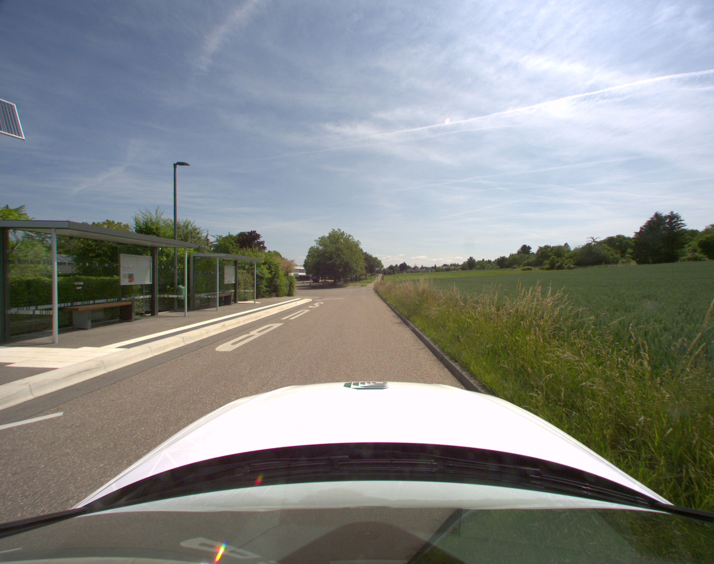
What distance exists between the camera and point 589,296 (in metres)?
6.04

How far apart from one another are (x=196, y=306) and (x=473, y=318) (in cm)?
1237

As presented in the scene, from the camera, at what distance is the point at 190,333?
6.99 m

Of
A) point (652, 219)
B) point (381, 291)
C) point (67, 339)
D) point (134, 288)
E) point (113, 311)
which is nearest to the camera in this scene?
point (67, 339)

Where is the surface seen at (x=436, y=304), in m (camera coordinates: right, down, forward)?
(2.12, 0.67, 7.63)

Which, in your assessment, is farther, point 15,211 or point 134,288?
point 134,288

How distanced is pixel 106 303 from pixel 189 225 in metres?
6.20

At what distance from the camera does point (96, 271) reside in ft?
35.1

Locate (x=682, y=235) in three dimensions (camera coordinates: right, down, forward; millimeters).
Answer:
(68091, -9440, 56708)

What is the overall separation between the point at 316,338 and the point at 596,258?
102110mm

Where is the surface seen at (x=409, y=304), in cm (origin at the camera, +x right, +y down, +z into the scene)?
(186, 93, 1045)

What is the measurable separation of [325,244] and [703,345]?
7904 cm

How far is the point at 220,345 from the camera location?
21.3 ft

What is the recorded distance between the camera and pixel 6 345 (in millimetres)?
5318

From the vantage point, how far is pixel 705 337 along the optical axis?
8.50 ft

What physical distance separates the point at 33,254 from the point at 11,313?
291 cm

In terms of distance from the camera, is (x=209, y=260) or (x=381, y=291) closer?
(x=209, y=260)

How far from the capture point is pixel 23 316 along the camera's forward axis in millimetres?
6520

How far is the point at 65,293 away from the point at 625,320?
12175 millimetres

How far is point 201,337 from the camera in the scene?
7285 mm

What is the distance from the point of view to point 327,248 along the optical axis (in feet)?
225

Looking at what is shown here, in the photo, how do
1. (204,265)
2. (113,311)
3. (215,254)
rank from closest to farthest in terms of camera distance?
(113,311) < (215,254) < (204,265)

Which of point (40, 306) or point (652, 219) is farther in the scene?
point (652, 219)
